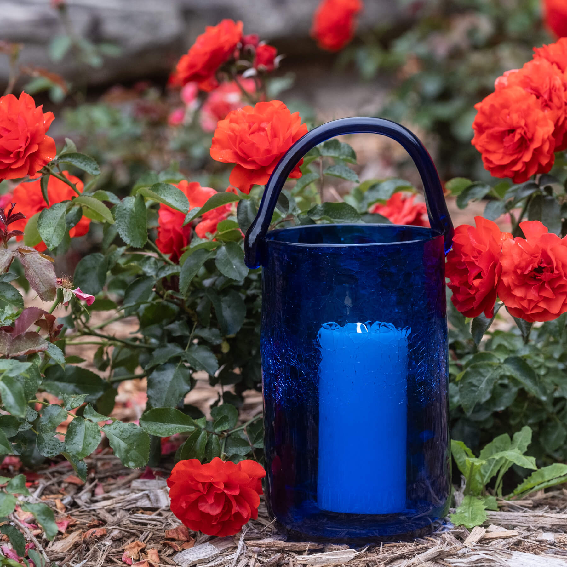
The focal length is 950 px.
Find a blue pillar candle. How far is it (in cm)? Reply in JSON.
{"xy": [363, 417], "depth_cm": 73.8}
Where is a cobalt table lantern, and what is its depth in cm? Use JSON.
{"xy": [355, 362], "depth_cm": 73.4}
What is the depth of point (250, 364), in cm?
90.8
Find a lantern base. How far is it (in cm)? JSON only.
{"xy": [360, 527], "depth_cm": 75.0}
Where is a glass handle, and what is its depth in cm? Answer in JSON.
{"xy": [336, 130], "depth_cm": 73.0}
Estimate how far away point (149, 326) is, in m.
0.914
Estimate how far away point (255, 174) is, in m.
0.762
